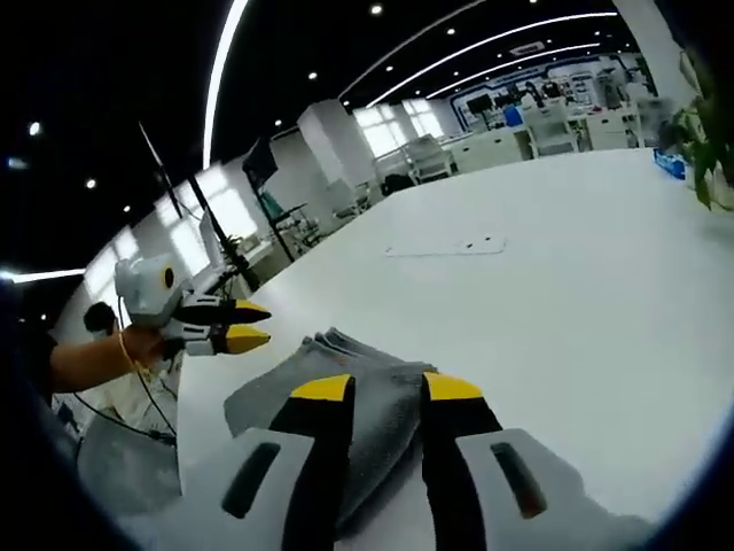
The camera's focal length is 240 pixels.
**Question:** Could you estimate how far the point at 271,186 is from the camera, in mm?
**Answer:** ~4486 mm

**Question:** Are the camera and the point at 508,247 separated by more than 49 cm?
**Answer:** Nope

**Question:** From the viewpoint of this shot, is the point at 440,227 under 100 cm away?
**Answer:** Yep

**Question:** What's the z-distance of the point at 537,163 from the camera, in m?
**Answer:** ~0.630 m

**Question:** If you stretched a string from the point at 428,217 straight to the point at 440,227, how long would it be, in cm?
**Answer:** ~11.8 cm

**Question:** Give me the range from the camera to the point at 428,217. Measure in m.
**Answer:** ~0.626 m

